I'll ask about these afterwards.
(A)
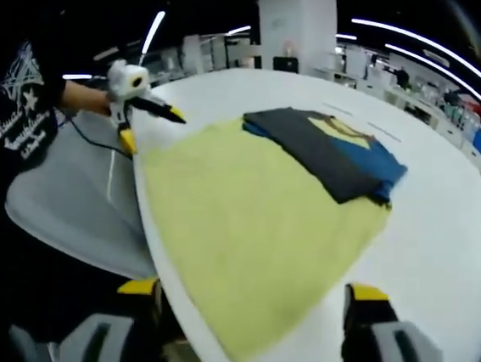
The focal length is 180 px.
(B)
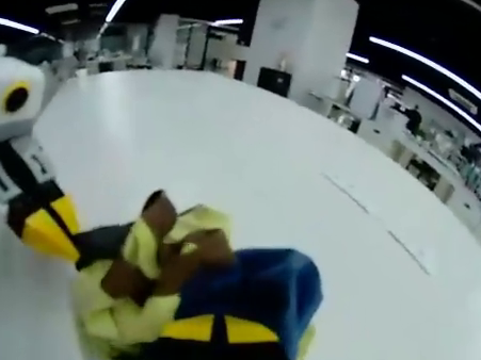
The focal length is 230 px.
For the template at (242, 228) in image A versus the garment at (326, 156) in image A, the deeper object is the garment.
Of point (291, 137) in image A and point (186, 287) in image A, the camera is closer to point (186, 287) in image A.
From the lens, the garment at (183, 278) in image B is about 10 cm away.
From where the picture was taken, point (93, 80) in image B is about 100 cm away.
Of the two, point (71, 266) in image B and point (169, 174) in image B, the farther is point (169, 174) in image B.
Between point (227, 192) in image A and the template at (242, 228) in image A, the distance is 6 cm.
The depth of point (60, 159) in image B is 29 cm.
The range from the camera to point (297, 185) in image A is 22 cm.
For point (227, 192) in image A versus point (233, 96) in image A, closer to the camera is point (227, 192) in image A.
